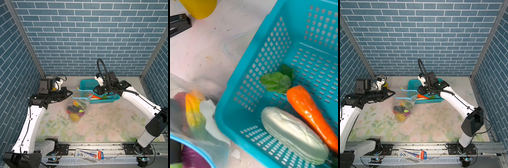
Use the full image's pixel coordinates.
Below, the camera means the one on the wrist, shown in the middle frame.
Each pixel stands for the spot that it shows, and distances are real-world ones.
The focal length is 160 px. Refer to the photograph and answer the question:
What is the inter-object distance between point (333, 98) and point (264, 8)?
26.2cm

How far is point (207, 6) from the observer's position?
445 mm

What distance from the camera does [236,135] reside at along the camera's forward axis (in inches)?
9.61

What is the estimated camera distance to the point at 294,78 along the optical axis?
1.155ft

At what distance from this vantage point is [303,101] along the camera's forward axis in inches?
11.97

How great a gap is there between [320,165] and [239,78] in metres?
0.20

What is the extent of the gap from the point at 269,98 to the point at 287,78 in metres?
0.06

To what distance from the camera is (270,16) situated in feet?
0.95

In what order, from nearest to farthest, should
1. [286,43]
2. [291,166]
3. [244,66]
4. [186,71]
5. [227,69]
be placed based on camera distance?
[291,166] → [244,66] → [286,43] → [227,69] → [186,71]

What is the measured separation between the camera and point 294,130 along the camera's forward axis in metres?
0.28

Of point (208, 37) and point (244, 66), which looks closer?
point (244, 66)

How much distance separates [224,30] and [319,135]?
12.89 inches

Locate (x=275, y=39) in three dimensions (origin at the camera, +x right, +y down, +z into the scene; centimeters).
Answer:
(4.1, -7.9, 31.6)

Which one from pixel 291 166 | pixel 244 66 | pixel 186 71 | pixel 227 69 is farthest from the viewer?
pixel 186 71

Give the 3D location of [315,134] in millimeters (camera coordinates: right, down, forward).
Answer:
(103, 80, 283)

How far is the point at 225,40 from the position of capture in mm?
430

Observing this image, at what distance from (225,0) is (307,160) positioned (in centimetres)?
42.9

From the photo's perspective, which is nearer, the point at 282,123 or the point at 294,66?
the point at 282,123

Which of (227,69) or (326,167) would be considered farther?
(227,69)

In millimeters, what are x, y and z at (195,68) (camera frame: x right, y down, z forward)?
(-158, -38, 429)

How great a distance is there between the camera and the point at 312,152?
271mm

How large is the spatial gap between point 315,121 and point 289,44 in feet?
0.53

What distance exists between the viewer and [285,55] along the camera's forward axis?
366 millimetres
